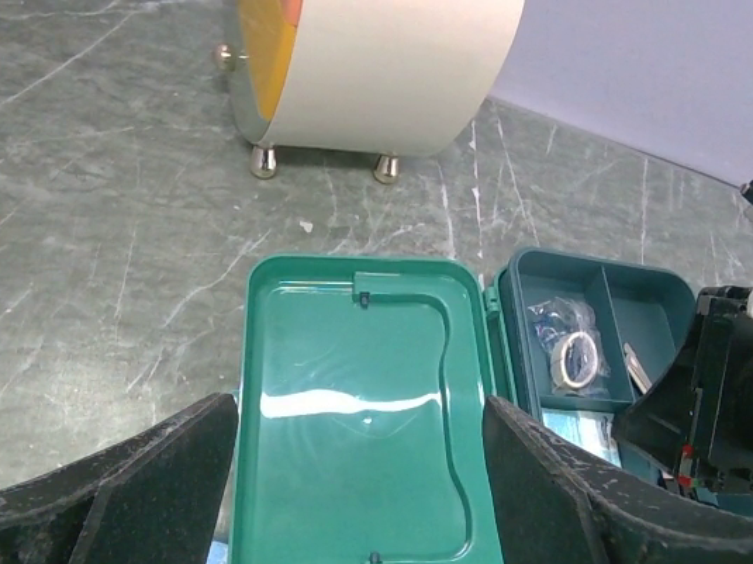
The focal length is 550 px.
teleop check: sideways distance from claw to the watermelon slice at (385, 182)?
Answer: I can't spot any watermelon slice.
